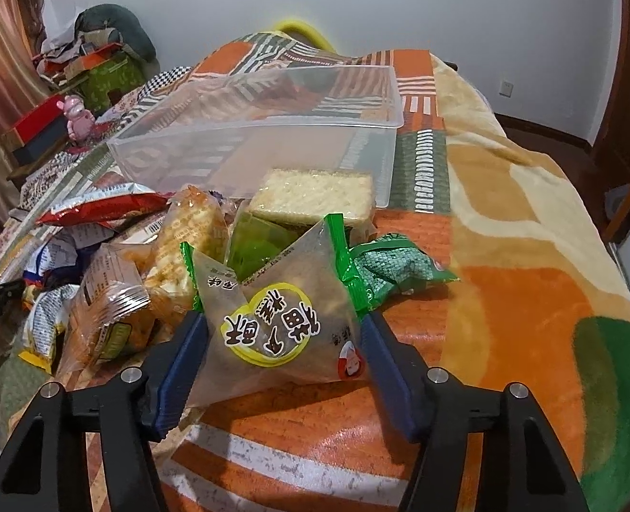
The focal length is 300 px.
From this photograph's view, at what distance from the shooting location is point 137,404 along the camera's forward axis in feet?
0.20

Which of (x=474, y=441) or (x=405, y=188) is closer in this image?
(x=474, y=441)

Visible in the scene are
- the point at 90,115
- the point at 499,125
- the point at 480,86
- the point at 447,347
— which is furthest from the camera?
the point at 480,86

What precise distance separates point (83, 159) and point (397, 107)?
42.5 cm

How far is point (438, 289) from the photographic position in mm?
155

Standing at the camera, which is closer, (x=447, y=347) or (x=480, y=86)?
(x=447, y=347)

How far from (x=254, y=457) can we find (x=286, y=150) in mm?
189

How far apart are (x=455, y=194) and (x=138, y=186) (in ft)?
0.82

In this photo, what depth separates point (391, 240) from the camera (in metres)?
0.16

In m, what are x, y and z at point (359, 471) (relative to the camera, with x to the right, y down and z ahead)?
(0.019, 0.081, 0.089)

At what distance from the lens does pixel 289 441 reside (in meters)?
0.10

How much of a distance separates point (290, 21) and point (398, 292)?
1617mm

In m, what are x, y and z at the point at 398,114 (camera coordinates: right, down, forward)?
(0.058, -0.093, 0.177)

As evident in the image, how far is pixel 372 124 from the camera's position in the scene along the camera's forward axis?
17.6 cm

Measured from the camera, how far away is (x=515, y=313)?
135 millimetres

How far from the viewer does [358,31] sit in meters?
1.21

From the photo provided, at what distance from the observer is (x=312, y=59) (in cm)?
69.7

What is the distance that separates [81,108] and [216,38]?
904mm

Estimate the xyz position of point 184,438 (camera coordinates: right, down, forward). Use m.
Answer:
(-0.056, 0.084, 0.106)

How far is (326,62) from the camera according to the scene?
27.19 inches

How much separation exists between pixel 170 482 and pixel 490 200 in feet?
0.90

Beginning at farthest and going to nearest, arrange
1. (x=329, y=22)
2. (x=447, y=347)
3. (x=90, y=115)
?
(x=329, y=22), (x=90, y=115), (x=447, y=347)

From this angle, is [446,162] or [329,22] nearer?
[446,162]
